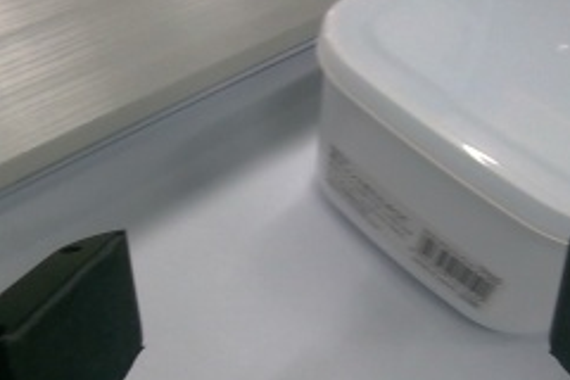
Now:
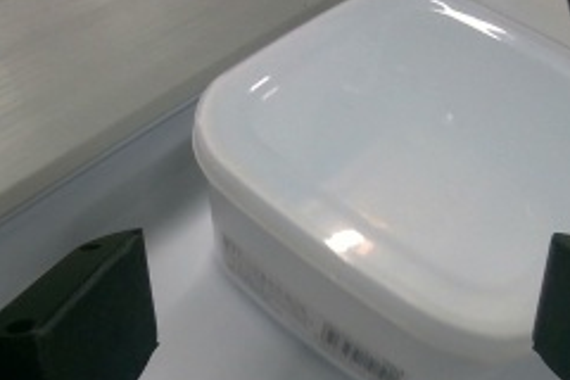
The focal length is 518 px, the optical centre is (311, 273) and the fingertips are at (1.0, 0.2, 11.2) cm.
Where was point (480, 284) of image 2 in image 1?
out of view
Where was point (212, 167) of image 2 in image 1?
[333, 64]
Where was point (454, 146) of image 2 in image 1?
[568, 73]
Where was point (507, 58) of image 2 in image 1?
out of view
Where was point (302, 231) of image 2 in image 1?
[419, 121]
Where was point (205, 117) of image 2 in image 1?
[331, 22]
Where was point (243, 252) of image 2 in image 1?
[349, 161]
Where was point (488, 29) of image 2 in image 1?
out of view
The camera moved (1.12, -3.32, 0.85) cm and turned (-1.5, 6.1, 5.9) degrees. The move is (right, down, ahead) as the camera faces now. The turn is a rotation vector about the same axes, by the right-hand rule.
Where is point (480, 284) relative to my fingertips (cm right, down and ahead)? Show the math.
Match in image 1: out of view, so can't triangulate
Depth by eye: about 11.7 cm
Right of the camera = (x - centre x) * depth / focal length = (480 - 311) * 11.7 / 518 = 3.8 cm
Down from the camera = (y - centre y) * depth / focal length = (284 - 273) * 11.7 / 518 = 0.2 cm
Offset = (right, down, depth) - fingertips = (3.8, 0.2, 11.7) - (1.0, 0.2, 11.2) = (2.8, 0.0, 0.5) cm
Is that point where the fingertips would close? maybe
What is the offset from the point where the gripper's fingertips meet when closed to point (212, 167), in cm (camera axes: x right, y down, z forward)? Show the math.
Match in image 1: (333, 64)
Lens distortion: small
Without the rotation = (333, 64) rotated by (1.5, -6.1, -5.9) degrees = (255, 49)
Shift in y = 49 - 167 = -118 px
Pixels from centre = 49 - 273 = -224 px
Depth = (focal length * move down - pixels from centre * move ahead) / shift = (518 * (-3.32) - (-224) * 0.85) / (-118) = (-1719.76 - (-190.4)) / (-118) = -1529.36 / (-118) = 13.0 cm
Right of the camera = (x - centre x) * depth / focal length = (212 - 311) * 13.0 / 518 = -2.5 cm
Down from the camera = (y - centre y) * depth / focal length = (167 - 273) * 13.0 / 518 = -2.7 cm
Offset = (right, down, depth) - fingertips = (-2.5, -2.7, 13.0) - (1.0, 0.2, 11.2) = (-3.5, -2.9, 1.8) cm
Is that point where the fingertips would close? no
